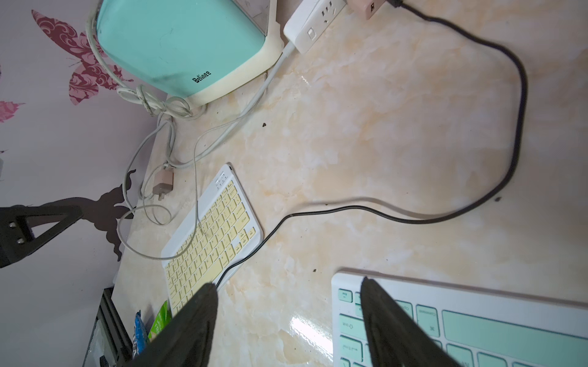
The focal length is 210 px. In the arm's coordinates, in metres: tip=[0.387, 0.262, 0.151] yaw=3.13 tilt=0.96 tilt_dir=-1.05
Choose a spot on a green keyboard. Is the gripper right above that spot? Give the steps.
Green keyboard: pixel (509, 334)
Going straight down, the gripper lands at: (370, 272)
Gap right in the image ≈ 0.087 m
Gap up in the image ≈ -0.032 m
Image right, in the arm's axes = (cos(yaw), sin(yaw)) = (cos(3.13), sin(3.13)) = (-1.000, 0.012)
Image up, in the arm's axes = (-sin(yaw), cos(yaw)) = (-0.012, -1.000)
Move = gap right × image right + gap up × image up = 0.087 × (-1.000, 0.012) + (-0.032) × (-0.012, -1.000) = (-0.087, 0.033) m
Target = tip + move = (0.387, 0.262) + (-0.087, 0.033) = (0.300, 0.295) m
Length of the move = √((-0.087)² + 0.033²) = 0.093 m
Lined up (within 0.02 m)? 0.093 ≥ 0.02, so no
